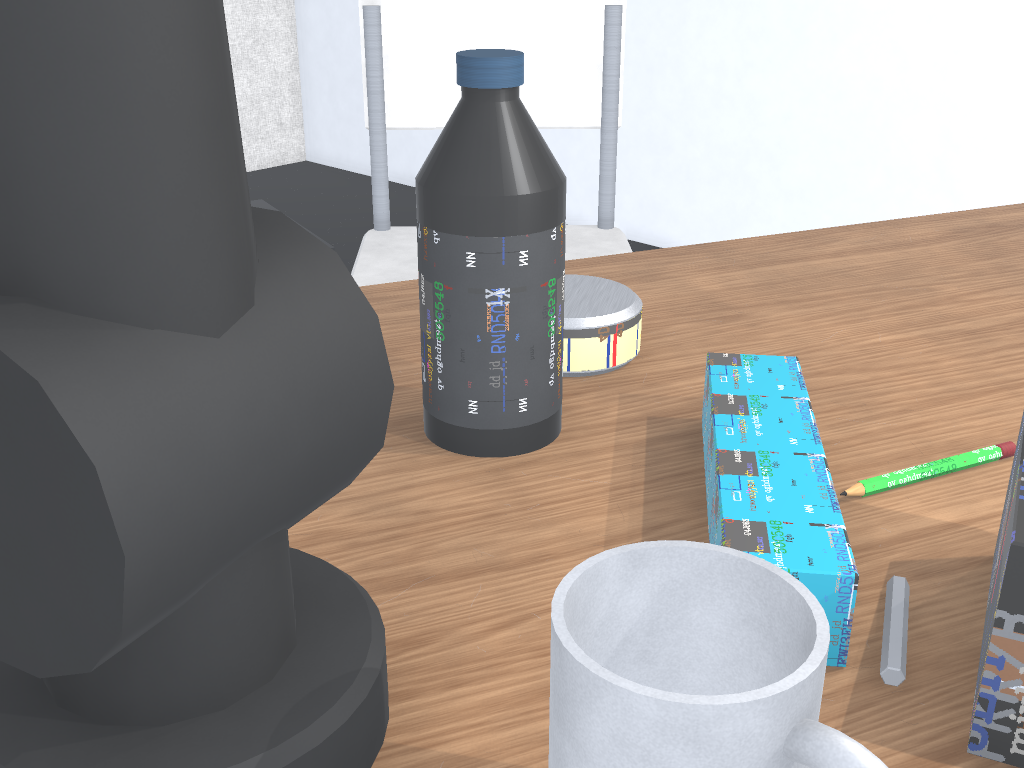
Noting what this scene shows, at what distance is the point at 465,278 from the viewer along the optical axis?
0.498m

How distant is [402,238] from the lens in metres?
1.830

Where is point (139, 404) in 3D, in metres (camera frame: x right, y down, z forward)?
(-0.086, 0.005, 0.256)

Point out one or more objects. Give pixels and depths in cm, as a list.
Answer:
- pencil (931, 470): 50.9 cm
- box (776, 482): 43.0 cm

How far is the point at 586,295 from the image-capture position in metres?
0.642

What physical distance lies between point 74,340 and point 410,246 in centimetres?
155.0

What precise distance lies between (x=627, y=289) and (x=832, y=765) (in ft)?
1.424

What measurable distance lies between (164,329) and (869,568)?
0.985 feet

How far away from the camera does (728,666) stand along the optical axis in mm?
305

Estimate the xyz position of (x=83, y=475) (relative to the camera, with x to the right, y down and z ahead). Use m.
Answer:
(-0.094, 0.020, 0.244)

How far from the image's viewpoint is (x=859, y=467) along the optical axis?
1.717 feet

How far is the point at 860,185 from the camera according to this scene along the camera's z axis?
2.865 m

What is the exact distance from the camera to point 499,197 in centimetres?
48.2

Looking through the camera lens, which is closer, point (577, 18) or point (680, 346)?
point (680, 346)

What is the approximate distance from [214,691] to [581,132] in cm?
327.0

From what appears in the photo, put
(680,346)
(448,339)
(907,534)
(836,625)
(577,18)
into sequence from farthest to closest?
(577,18), (680,346), (448,339), (907,534), (836,625)

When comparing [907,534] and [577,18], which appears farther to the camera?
[577,18]

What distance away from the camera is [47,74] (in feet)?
0.791
